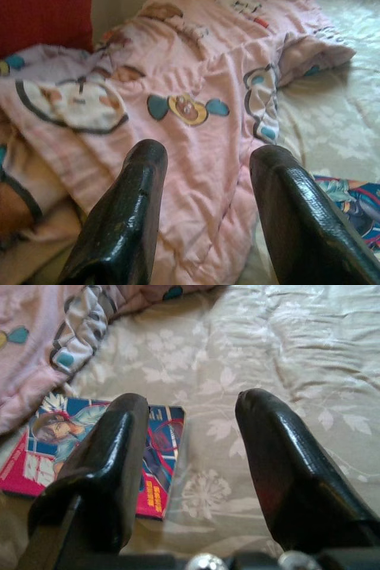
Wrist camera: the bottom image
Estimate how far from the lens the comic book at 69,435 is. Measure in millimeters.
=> 317 millimeters
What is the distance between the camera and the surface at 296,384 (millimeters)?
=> 387 millimeters
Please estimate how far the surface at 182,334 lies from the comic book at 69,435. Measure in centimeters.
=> 28.8 centimeters
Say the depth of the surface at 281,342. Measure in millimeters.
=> 458 millimeters
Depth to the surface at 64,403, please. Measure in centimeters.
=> 35.0 centimeters
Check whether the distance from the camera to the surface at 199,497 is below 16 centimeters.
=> no
